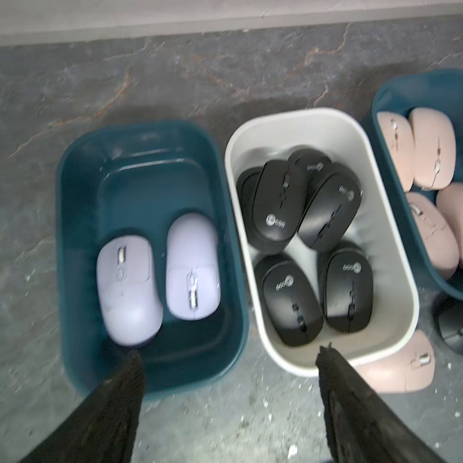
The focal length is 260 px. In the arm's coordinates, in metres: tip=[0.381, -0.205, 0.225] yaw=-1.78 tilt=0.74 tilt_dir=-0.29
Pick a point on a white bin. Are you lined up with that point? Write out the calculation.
White bin: at (267, 139)
Where the gripper would land if lowered straight down: (219, 319)
Gap right in the picture ≈ 0.055 m
Gap up in the picture ≈ 0.194 m
Picture right, in the arm's axes = (cos(yaw), sin(yaw)) = (cos(-1.78), sin(-1.78)) = (-0.208, -0.978)
Picture up, in the arm's axes = (-sin(yaw), cos(yaw)) = (0.978, -0.208)
Move = gap right × picture right + gap up × picture up = 0.055 × (-0.208, -0.978) + 0.194 × (0.978, -0.208) = (0.178, -0.094) m
New position = tip + move = (0.381, -0.205) + (0.178, -0.094) = (0.559, -0.299) m
Distance to move = √(0.178² + (-0.094)²) = 0.201 m
Lined up (within 0.02 m)? 0.201 ≥ 0.02, so no
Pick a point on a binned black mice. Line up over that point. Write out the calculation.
Binned black mice: at (334, 188)
Where the gripper would land if lowered straight down: (219, 319)
Gap right in the picture ≈ 0.119 m
Gap up in the picture ≈ 0.127 m
Picture right, in the arm's axes = (cos(yaw), sin(yaw)) = (cos(-1.78), sin(-1.78)) = (-0.208, -0.978)
Picture up, in the arm's axes = (-sin(yaw), cos(yaw)) = (0.978, -0.208)
Move = gap right × picture right + gap up × picture up = 0.119 × (-0.208, -0.978) + 0.127 × (0.978, -0.208) = (0.099, -0.143) m
New position = tip + move = (0.381, -0.205) + (0.099, -0.143) = (0.480, -0.348) m
Distance to move = √(0.099² + (-0.143)²) = 0.174 m
Lined up already (within 0.02 m)? 0.174 ≥ 0.02, so no
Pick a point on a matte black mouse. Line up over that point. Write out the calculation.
Matte black mouse: at (345, 275)
Where the gripper would land if lowered straight down: (219, 319)
Gap right in the picture ≈ 0.137 m
Gap up in the picture ≈ 0.044 m
Picture right, in the arm's axes = (cos(yaw), sin(yaw)) = (cos(-1.78), sin(-1.78)) = (-0.208, -0.978)
Picture up, in the arm's axes = (-sin(yaw), cos(yaw)) = (0.978, -0.208)
Move = gap right × picture right + gap up × picture up = 0.137 × (-0.208, -0.978) + 0.044 × (0.978, -0.208) = (0.015, -0.143) m
New position = tip + move = (0.381, -0.205) + (0.015, -0.143) = (0.396, -0.348) m
Distance to move = √(0.015² + (-0.143)²) = 0.144 m
Lined up already (within 0.02 m)? 0.144 ≥ 0.02, so no
